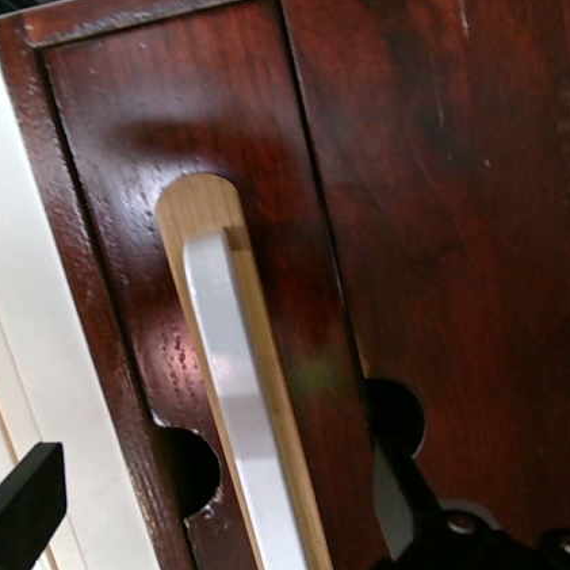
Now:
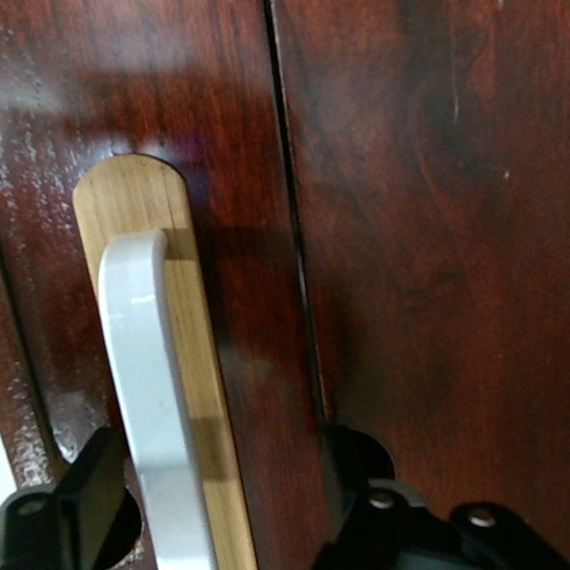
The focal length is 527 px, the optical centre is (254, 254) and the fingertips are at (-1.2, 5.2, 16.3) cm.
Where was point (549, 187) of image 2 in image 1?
[522, 170]
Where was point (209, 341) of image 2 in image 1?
[265, 314]
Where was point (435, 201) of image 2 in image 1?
[432, 188]
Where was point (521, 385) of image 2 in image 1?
[521, 333]
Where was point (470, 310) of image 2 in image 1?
[470, 273]
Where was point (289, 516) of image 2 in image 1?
[339, 459]
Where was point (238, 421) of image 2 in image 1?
[292, 378]
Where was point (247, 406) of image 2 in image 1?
[298, 366]
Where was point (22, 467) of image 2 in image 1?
[123, 428]
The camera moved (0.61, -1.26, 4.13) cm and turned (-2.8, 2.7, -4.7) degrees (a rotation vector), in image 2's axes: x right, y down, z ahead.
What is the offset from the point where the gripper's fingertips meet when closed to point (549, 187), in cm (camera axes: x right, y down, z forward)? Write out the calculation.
In image 1: (522, 170)
Lens distortion: small
Without the rotation = (522, 170) rotated by (2.8, -2.7, 4.7) degrees = (500, 167)
Shift in x = 500 - 549 = -49 px
Pixels from centre = 500 - 254 = 246 px
Depth = (focal length * move right - pixels from centre * move ahead) / shift = (527 * 0.61 - 246 * 4.13) / (-49) = (321.47 - 1015.98) / (-49) = -694.51 / (-49) = 14.2 cm
Right of the camera = (x - centre x) * depth / focal length = (549 - 254) * 14.2 / 527 = 7.9 cm
Down from the camera = (y - centre y) * depth / focal length = (187 - 254) * 14.2 / 527 = -1.8 cm
Offset = (right, down, depth) - fingertips = (7.9, -1.8, 14.2) - (-1.2, 5.2, 16.3) = (9.1, -7.0, -2.1) cm
If I closed now, would that point be between the fingertips? no
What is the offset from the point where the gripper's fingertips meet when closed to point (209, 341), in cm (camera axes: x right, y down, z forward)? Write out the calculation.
In image 1: (265, 314)
Lens distortion: small
Without the rotation = (265, 314) rotated by (2.8, -2.7, 4.7) degrees = (236, 288)
Shift in y = 288 - 341 = -53 px
Pixels from centre = 288 - 254 = 34 px
Depth = (focal length * move down - pixels from centre * move ahead) / shift = (527 * (-1.26) - 34 * 4.13) / (-53) = (-664.02 - 140.42) / (-53) = -804.44 / (-53) = 15.2 cm
Right of the camera = (x - centre x) * depth / focal length = (209 - 254) * 15.2 / 527 = -1.3 cm
Down from the camera = (y - centre y) * depth / focal length = (341 - 254) * 15.2 / 527 = 2.5 cm
Offset = (right, down, depth) - fingertips = (-1.3, 2.5, 15.2) - (-1.2, 5.2, 16.3) = (-0.1, -2.7, -1.1) cm
If I closed now, would that point be between the fingertips? no
